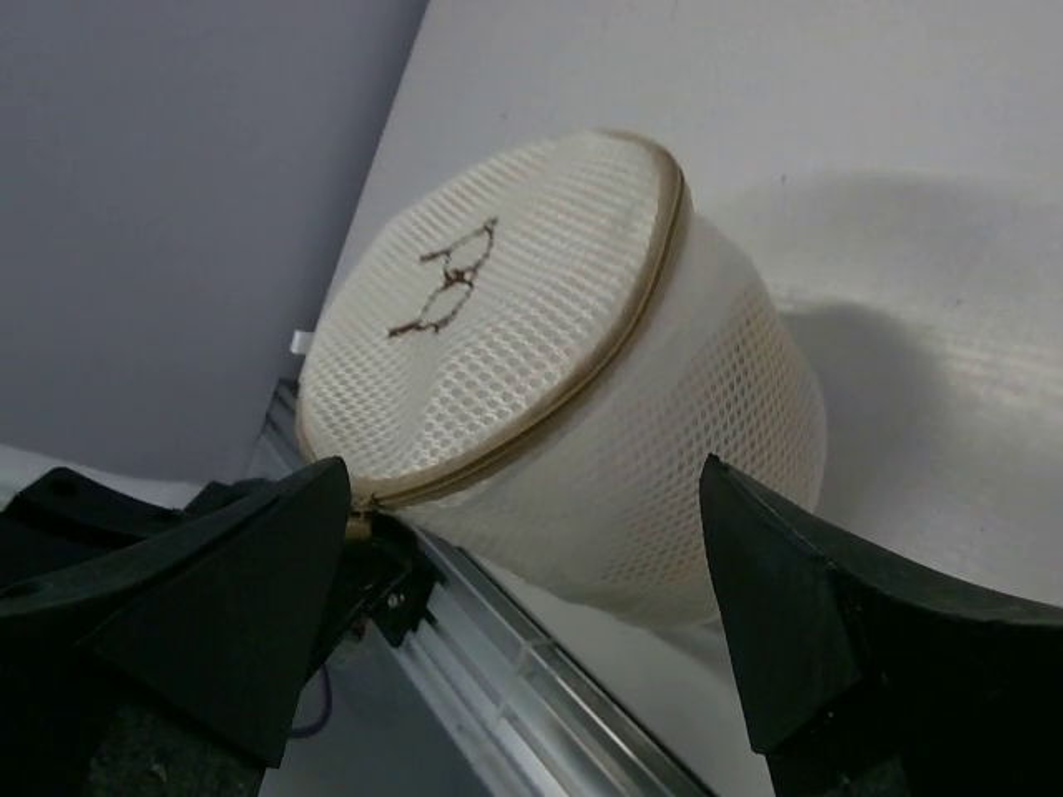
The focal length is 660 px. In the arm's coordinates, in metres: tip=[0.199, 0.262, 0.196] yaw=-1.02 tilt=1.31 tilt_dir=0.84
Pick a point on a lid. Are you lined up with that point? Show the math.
Lid: at (489, 306)
Where the gripper would land if lowered vertically: (864, 533)
Error right in the picture ≈ -0.040 m
Error up in the picture ≈ 0.062 m
Picture right, in the arm's axes = (cos(yaw), sin(yaw)) = (cos(-1.02), sin(-1.02)) = (0.523, -0.852)
Picture up, in the arm's axes = (-sin(yaw), cos(yaw)) = (0.852, 0.523)
Move = error right · picture right + error up · picture up = -0.040 · (0.523, -0.852) + 0.062 · (0.852, 0.523) = (0.032, 0.067) m
New position = tip + move = (0.199, 0.262) + (0.032, 0.067) = (0.231, 0.329) m
Distance to move = √(0.032² + 0.067²) = 0.074 m
Lined up (within 0.02 m)? 0.074 ≥ 0.02, so no
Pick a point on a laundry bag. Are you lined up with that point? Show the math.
Laundry bag: at (537, 356)
Where the gripper would land if lowered vertically: (864, 533)
Error right in the picture ≈ -0.018 m
Error up in the picture ≈ 0.039 m
Picture right, in the arm's axes = (cos(yaw), sin(yaw)) = (cos(-1.02), sin(-1.02)) = (0.523, -0.852)
Picture up, in the arm's axes = (-sin(yaw), cos(yaw)) = (0.852, 0.523)
Move = error right · picture right + error up · picture up = -0.018 · (0.523, -0.852) + 0.039 · (0.852, 0.523) = (0.024, 0.036) m
New position = tip + move = (0.199, 0.262) + (0.024, 0.036) = (0.223, 0.298) m
Distance to move = √(0.024² + 0.036²) = 0.043 m
Lined up (within 0.02 m)? 0.043 ≥ 0.02, so no
